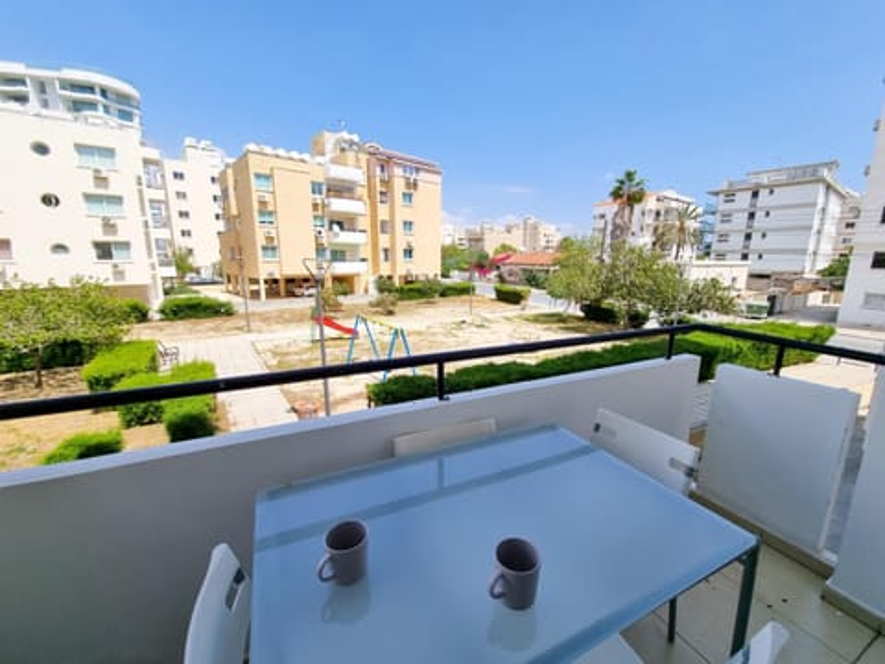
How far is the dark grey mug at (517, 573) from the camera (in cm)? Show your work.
Edges: (522, 538), (510, 609)
Physical size ~ 14.2 cm
Size in the image = sqrt((522 - 510)**2 + (609 - 538)**2) = 72 px
Focal length ~ 360 px
Distance from the camera = focal length * physical size / size in the image = 360 * 14.2 / 72 = 71.0 cm
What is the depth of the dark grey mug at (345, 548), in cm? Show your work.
Edges: (343, 520), (343, 585)
Physical size ~ 13.7 cm
Size in the image = 585 - 520 = 65 px
Distance from the camera = focal length * physical size / size in the image = 360 * 13.7 / 65 = 75.9 cm
